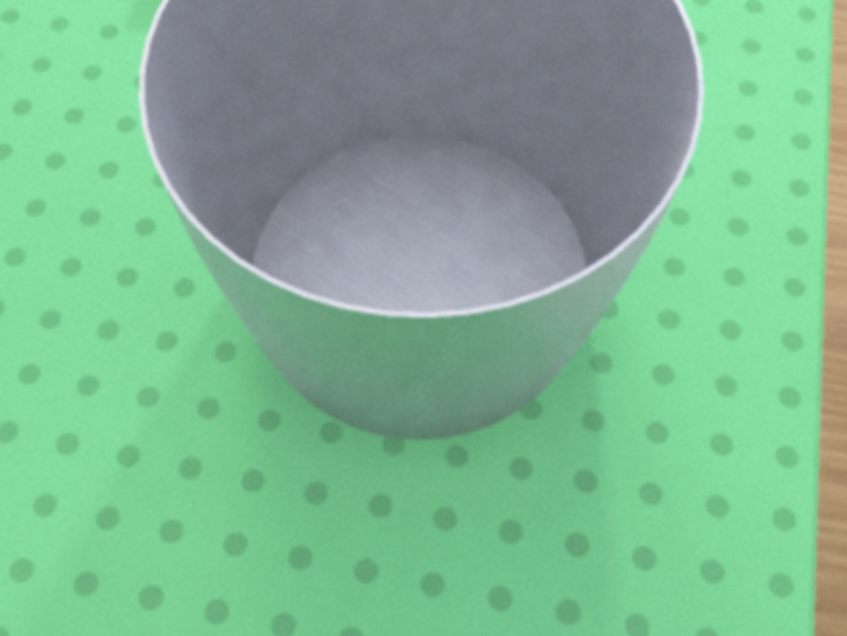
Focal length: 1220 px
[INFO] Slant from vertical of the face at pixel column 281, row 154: 10 deg
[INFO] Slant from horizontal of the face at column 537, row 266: 0 deg
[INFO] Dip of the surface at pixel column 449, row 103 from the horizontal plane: 80 deg
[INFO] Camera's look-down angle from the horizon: 64 deg
